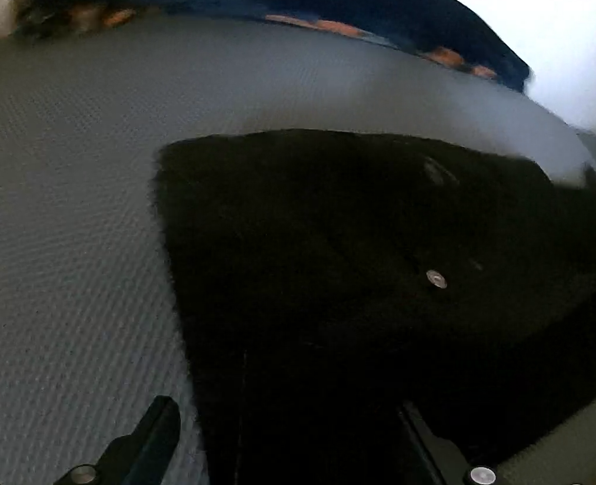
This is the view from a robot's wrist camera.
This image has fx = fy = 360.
less depth (the point at column 316, row 141 vs the point at column 396, row 325)	The point at column 396, row 325
less depth (the point at column 415, row 303 vs the point at column 380, row 26)	The point at column 415, row 303
less depth (the point at column 51, row 421 vs the point at column 236, row 165)	The point at column 51, row 421
lens-to-point at column 478, row 166 distance	27.4 cm
distance between the point at column 380, row 26 and the point at column 51, row 421	53.8 cm
